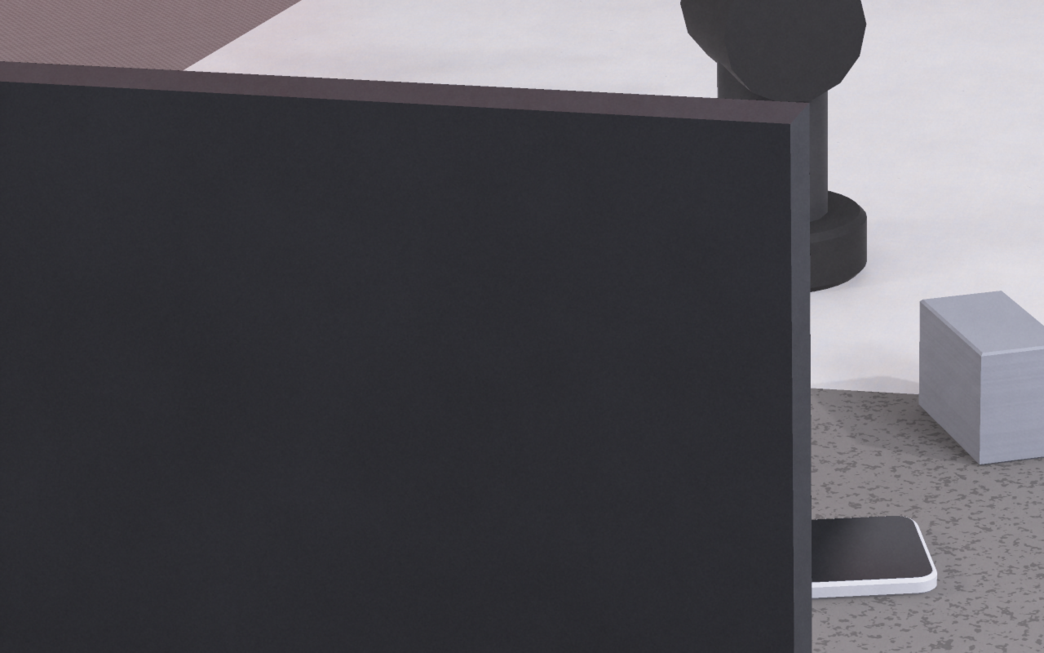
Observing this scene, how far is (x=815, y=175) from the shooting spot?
5.605 feet

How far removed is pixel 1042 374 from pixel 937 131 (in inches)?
23.37

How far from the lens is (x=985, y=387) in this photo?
56.44 inches

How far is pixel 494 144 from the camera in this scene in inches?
29.98

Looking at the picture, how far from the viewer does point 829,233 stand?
1.697 meters

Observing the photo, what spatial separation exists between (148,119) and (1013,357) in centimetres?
72.6

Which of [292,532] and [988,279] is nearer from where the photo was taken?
[292,532]

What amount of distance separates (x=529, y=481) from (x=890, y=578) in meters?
0.546

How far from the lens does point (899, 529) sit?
4.457ft

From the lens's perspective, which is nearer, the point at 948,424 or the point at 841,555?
the point at 841,555

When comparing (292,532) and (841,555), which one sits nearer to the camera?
(292,532)

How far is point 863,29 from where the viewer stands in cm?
166.6

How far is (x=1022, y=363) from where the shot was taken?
4.704ft

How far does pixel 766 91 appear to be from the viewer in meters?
1.665

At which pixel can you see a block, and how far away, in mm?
(984, 375), 1431 mm

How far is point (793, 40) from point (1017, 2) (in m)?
0.737

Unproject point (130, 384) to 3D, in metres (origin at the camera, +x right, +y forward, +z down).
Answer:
(-0.108, 0.821, 0.016)

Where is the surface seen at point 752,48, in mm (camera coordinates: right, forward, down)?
(128, 1655, -154)
